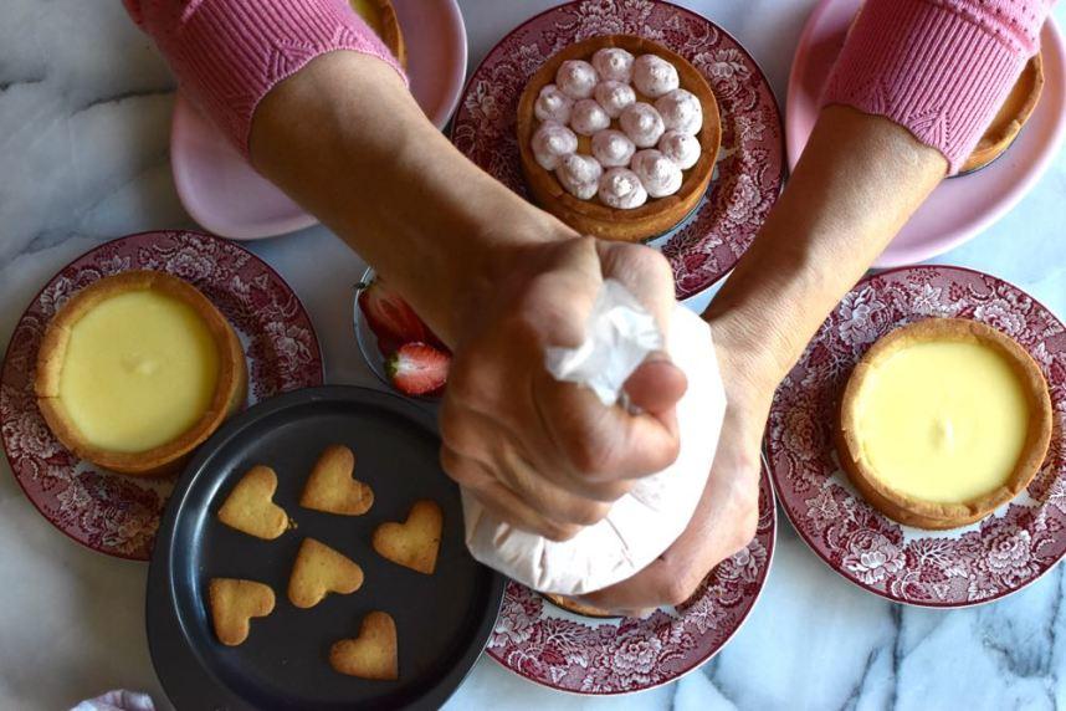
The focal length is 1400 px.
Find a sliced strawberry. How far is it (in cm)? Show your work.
Position in the image: (391, 317)
Edges: (364, 288), (423, 342)
Apparent size = sqrt((423 - 364)**2 + (342 - 288)**2) = 80 px
True size ~ 4.0 cm
Distance from the camera = focal length * true size / apparent size = 1400 * 4.0 / 80 = 70.0 cm
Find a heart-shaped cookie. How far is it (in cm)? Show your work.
Position in the image: (413, 538)
Edges: (389, 559), (442, 513)
Apparent size = sqrt((442 - 389)**2 + (559 - 513)**2) = 70 px
True size ~ 3.5 cm
Distance from the camera = focal length * true size / apparent size = 1400 * 3.5 / 70 = 70.0 cm
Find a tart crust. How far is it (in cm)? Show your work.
Position in the image: (974, 505)
Edges: (872, 505), (1019, 346)
Apparent size = sqrt((1019 - 872)**2 + (505 - 346)**2) = 217 px
True size ~ 10.6 cm
Distance from the camera = focal length * true size / apparent size = 1400 * 10.6 / 217 = 68.4 cm
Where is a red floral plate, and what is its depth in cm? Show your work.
Position in the image: (633, 639)
Edges: (506, 666), (764, 579)
Apparent size = sqrt((764 - 506)**2 + (666 - 579)**2) = 272 px
True size ~ 13.3 cm
Distance from the camera = focal length * true size / apparent size = 1400 * 13.3 / 272 = 68.5 cm
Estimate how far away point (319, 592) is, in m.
0.690
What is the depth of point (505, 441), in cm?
47.8
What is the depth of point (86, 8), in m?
0.764
